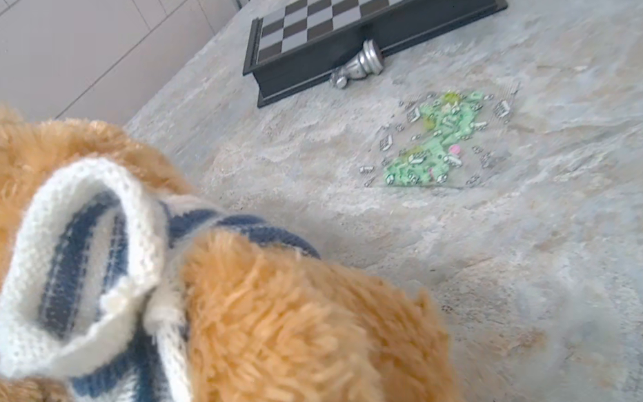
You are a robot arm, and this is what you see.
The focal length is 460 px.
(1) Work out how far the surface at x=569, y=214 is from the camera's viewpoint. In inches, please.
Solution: 11.3 inches
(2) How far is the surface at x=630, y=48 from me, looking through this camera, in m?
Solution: 0.372 meters
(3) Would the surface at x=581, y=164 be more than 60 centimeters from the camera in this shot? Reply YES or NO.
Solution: NO
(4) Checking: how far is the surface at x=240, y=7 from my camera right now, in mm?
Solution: 827 millimeters
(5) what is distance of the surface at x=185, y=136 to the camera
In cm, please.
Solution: 53.9 centimeters
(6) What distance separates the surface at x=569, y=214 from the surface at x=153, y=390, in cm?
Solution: 26.7 centimeters
